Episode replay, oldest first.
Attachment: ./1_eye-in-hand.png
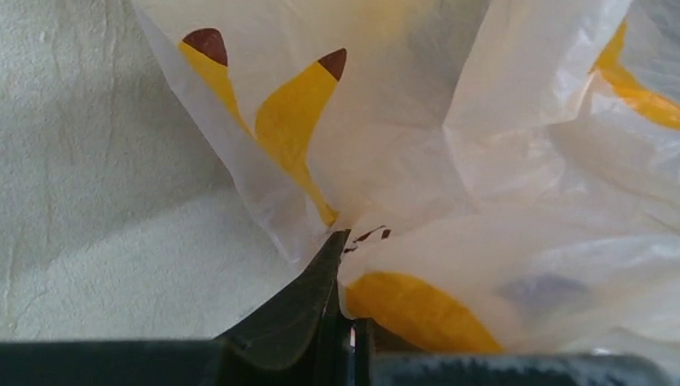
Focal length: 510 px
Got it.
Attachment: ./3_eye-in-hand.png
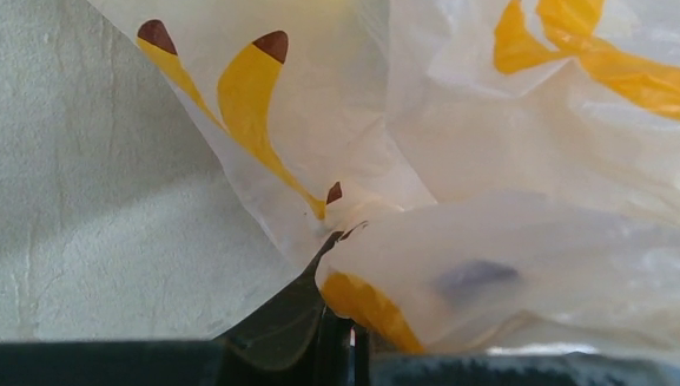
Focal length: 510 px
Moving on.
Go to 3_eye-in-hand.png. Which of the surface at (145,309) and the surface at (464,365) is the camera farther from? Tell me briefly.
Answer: Looks like the surface at (145,309).
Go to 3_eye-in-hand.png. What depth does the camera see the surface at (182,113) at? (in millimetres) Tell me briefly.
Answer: 169 mm, roughly.
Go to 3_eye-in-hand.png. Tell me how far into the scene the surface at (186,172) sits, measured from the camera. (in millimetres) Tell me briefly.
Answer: About 178 mm.
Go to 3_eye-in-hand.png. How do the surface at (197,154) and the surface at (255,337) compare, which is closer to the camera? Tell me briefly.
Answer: the surface at (255,337)
